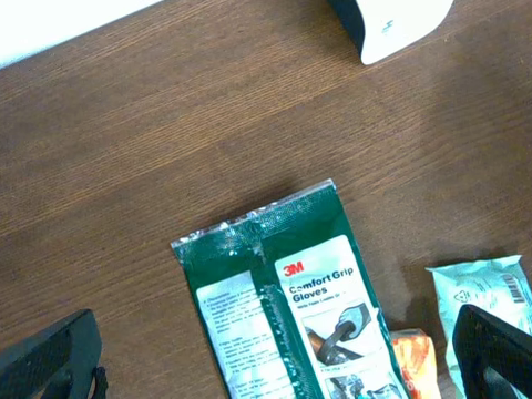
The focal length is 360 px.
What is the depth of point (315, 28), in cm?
33.4
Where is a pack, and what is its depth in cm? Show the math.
Pixel: (289, 299)
Edges: (212, 348), (371, 287)
Apparent size = sqrt((371 - 212)^2 + (348 - 287)^2) = 170 px
True size: about 13.3 cm
Distance from the camera = focal length * true size / apparent size = 360 * 13.3 / 170 = 28.2 cm
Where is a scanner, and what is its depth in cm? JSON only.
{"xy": [389, 22], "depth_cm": 28.1}
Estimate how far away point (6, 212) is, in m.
0.31
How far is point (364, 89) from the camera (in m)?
0.33
